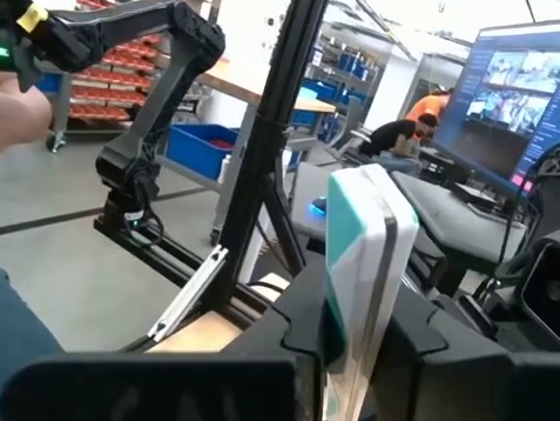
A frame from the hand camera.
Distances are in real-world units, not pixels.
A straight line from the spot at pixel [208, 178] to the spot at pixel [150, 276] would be 75 cm long.
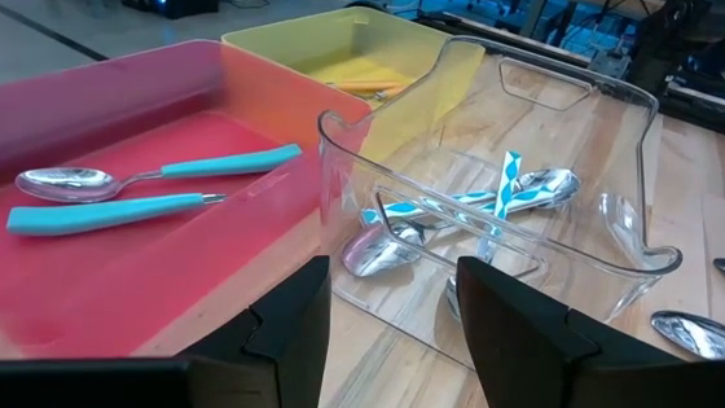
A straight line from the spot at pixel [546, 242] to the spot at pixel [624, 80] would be 61 cm long.
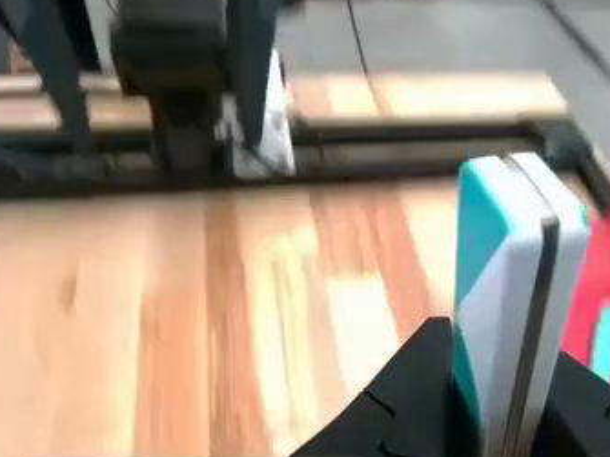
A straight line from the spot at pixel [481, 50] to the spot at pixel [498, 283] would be 265 cm long.
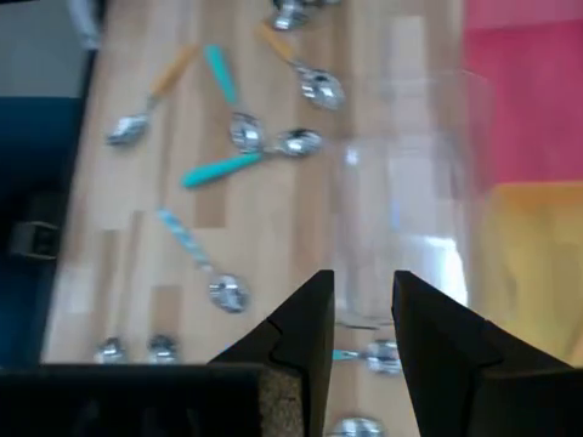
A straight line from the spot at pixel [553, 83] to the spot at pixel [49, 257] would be 68 cm long.
